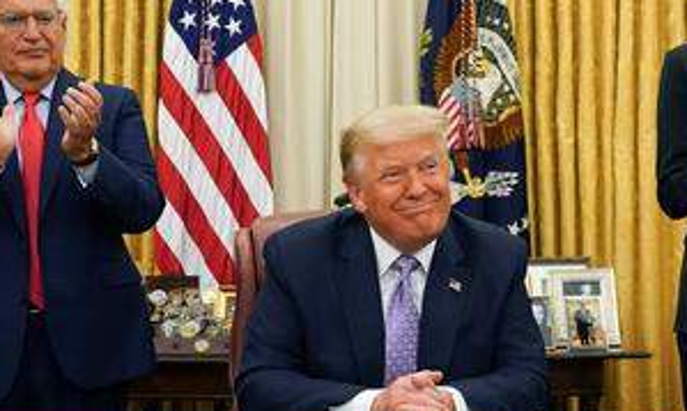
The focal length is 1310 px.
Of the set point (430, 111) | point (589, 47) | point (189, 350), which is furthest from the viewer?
point (589, 47)

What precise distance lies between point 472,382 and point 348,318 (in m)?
0.29

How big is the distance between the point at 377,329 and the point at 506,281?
27 centimetres

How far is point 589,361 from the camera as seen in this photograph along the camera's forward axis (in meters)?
4.30

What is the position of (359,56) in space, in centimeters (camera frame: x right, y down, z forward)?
(6, -59, 516)

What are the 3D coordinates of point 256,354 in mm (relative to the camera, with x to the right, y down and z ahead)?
(-157, 271, 2419)

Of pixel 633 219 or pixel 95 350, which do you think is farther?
pixel 633 219

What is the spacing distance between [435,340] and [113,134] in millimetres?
1184

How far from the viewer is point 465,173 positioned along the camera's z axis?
16.0 feet

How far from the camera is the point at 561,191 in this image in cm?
509

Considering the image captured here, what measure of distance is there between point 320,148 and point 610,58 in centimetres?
119

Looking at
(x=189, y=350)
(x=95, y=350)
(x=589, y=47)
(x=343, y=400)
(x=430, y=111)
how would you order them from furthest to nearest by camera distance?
(x=589, y=47), (x=189, y=350), (x=95, y=350), (x=430, y=111), (x=343, y=400)

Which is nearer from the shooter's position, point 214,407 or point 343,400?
point 343,400

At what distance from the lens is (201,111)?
492 cm

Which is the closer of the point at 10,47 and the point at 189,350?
the point at 10,47

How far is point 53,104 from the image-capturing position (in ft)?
10.5

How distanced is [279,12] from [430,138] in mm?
2857

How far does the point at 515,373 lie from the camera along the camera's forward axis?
2339 mm

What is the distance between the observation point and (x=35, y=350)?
307 centimetres

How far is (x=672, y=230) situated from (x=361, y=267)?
286 centimetres

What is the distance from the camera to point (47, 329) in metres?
3.04

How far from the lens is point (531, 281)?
4526mm

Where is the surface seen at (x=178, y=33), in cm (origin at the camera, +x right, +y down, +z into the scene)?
(-62, -65, 494)
